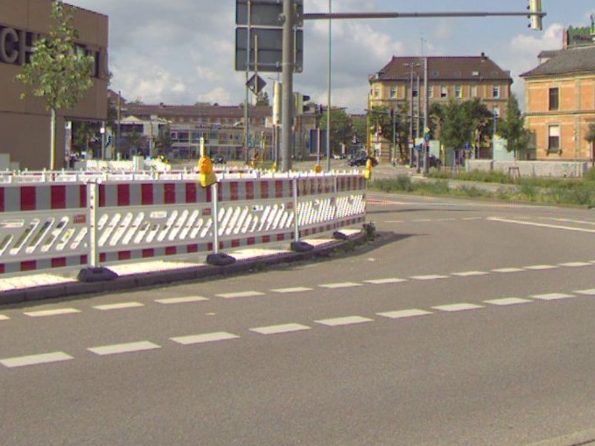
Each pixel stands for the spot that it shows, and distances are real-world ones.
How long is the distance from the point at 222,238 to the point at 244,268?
0.61 meters

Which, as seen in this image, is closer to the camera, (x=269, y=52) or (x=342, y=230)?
(x=342, y=230)

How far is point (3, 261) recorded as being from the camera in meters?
8.71

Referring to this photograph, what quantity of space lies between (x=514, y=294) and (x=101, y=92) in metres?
32.4

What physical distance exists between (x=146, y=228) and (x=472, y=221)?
7.01 m

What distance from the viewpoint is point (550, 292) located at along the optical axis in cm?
918

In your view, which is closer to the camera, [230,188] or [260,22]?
[230,188]

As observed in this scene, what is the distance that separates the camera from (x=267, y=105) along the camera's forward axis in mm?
23289

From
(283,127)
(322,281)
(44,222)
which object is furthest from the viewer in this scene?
(283,127)

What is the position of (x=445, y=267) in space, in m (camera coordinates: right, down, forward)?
(1.82, 0.51, 11.21)

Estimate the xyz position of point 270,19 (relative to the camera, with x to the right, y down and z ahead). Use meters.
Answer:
(-0.73, -5.31, 23.15)

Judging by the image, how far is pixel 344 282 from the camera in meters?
9.75

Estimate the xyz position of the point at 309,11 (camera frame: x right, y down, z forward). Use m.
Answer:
(0.31, -5.50, 23.20)

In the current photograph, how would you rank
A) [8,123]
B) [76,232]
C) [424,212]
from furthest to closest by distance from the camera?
[8,123]
[424,212]
[76,232]

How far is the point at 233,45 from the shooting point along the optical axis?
75.3ft

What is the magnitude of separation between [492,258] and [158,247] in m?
4.64

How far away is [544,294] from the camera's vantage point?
29.4 ft

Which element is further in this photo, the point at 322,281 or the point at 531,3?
the point at 531,3

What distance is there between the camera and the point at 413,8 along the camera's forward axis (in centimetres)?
2440

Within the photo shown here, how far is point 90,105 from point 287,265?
93.7 ft

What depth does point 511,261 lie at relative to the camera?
1183 centimetres

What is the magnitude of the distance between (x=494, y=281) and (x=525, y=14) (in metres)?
18.0

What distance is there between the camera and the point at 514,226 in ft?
57.7
